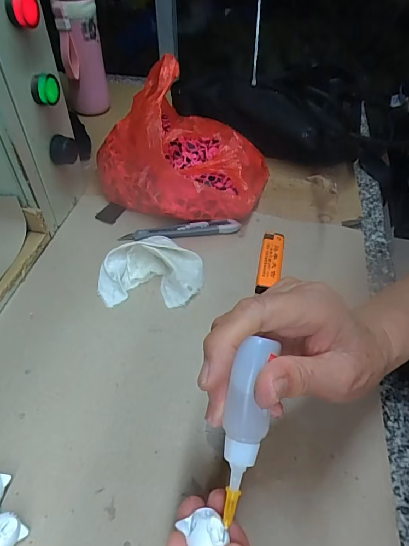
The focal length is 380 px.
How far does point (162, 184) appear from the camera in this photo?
430 mm

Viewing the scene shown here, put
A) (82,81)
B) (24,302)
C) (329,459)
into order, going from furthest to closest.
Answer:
1. (82,81)
2. (24,302)
3. (329,459)

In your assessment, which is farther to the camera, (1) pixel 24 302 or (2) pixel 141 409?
(1) pixel 24 302

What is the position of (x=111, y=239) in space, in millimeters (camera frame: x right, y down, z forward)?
(-108, -38, 445)

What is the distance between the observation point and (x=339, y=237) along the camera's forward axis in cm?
45.3

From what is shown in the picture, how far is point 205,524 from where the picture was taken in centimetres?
19.2

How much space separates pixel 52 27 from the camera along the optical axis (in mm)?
574

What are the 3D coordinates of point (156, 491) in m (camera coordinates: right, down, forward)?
(-0.033, 0.151, 0.266)

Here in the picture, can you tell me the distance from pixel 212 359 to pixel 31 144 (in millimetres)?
315

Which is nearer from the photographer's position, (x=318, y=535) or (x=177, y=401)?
(x=318, y=535)

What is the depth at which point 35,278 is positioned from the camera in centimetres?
40.8

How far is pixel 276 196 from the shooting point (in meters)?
0.497

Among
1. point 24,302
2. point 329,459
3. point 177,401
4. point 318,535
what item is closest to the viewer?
point 318,535

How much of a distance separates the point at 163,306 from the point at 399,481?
23.9cm

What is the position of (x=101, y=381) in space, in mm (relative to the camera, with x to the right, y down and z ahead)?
(-87, 92, 326)

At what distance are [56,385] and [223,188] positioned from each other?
10.62 inches

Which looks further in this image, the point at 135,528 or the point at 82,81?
the point at 82,81

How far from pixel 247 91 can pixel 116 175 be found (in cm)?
24.6

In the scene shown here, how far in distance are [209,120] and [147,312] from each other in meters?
0.300

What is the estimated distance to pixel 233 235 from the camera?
1.432ft

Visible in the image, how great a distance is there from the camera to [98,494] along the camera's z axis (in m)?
0.265

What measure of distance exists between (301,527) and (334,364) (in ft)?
0.419

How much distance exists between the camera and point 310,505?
25.9 cm
